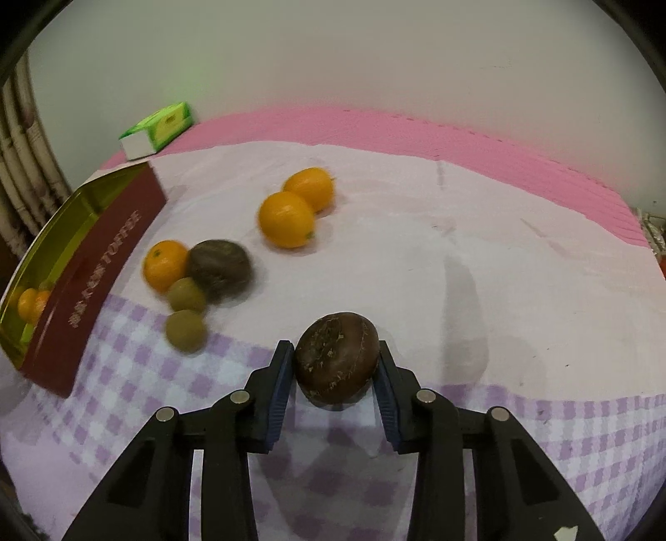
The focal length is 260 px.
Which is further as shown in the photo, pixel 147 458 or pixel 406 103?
pixel 406 103

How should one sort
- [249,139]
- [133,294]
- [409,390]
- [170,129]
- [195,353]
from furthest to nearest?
[170,129] → [249,139] → [133,294] → [195,353] → [409,390]

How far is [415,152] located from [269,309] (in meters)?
0.24

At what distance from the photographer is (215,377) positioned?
0.394 feet

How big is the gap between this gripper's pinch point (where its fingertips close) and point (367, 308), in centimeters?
3.2

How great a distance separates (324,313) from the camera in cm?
14.2

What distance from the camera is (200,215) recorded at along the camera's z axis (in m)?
0.20

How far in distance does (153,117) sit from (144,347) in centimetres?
43.3

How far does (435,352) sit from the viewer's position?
0.12 m

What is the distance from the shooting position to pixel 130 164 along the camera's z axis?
1.079ft

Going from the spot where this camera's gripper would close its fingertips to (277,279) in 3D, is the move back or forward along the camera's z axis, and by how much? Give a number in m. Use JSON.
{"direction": "forward", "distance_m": 0.028}

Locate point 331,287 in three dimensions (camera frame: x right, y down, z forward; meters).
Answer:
(0.000, 0.003, 0.153)

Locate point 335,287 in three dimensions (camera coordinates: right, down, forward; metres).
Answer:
(0.002, 0.003, 0.152)

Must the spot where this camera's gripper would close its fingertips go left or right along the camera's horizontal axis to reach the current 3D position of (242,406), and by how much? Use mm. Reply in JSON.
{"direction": "left", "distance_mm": 29}

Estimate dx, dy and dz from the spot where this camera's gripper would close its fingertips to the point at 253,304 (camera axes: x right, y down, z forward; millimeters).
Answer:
(-47, -23, 18)

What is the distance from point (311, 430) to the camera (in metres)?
0.10

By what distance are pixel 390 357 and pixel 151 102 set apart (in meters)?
0.66

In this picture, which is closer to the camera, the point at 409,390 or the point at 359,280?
the point at 409,390

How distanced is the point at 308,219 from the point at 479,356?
0.13 m

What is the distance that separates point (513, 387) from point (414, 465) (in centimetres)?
6.9

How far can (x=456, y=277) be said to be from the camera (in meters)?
0.15

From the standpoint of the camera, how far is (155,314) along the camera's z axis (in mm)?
143

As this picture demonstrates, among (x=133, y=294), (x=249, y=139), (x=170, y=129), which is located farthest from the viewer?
(x=170, y=129)

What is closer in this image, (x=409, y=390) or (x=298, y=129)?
(x=409, y=390)

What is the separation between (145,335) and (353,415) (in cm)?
13.7

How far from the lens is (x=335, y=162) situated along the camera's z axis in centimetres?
24.5

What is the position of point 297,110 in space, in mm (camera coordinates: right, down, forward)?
(-57, -289, 362)
